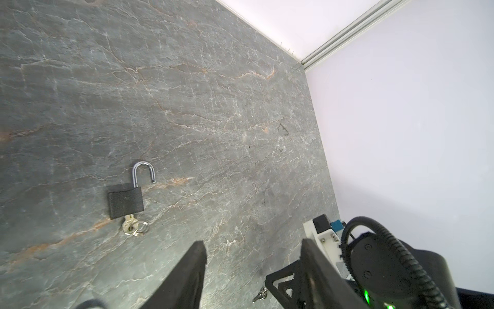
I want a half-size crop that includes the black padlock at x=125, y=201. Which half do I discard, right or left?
Right.
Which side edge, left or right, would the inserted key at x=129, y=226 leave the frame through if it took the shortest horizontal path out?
Left.
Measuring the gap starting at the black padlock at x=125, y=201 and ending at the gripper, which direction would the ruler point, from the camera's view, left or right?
Right.
